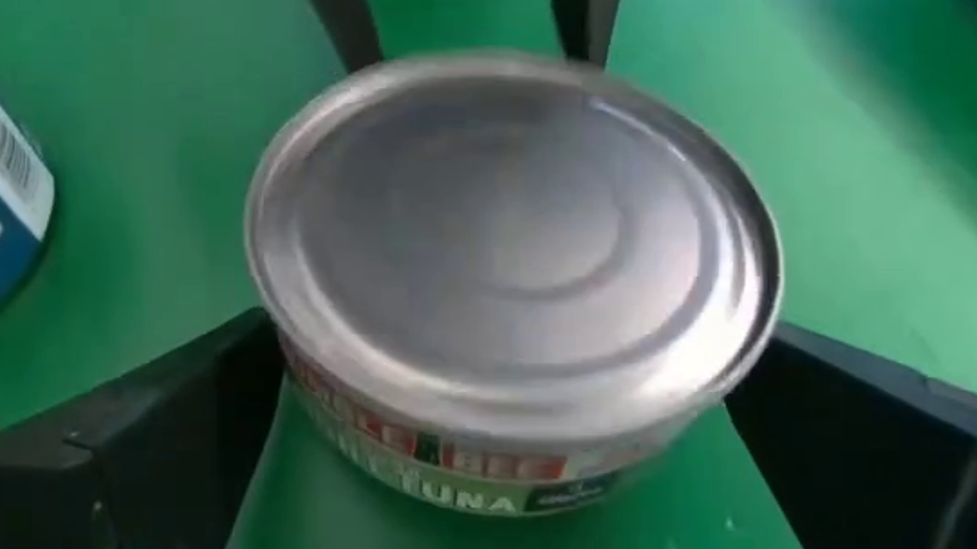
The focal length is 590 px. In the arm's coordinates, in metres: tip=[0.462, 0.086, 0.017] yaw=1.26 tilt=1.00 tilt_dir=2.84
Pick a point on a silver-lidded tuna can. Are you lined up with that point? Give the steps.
Silver-lidded tuna can: at (513, 269)
Going straight down, the gripper lands at: (498, 327)
Gap right in the picture ≈ 0.000 m
Gap up in the picture ≈ -0.004 m
Picture right, in the arm's axes = (cos(yaw), sin(yaw)) = (cos(1.26), sin(1.26)) = (0.306, 0.952)
Picture up, in the arm's axes = (-sin(yaw), cos(yaw)) = (-0.952, 0.306)
Move = gap right · picture right + gap up · picture up = 0.000 · (0.306, 0.952) + (-0.004) · (-0.952, 0.306) = (0.004, -0.001) m
Goal = tip + move = (0.462, 0.086) + (0.004, -0.001) = (0.466, 0.085) m
Distance to move = √(0.004² + (-0.001)²) = 0.004 m
Lined up (within 0.02 m)? 0.004 < 0.02, so yes
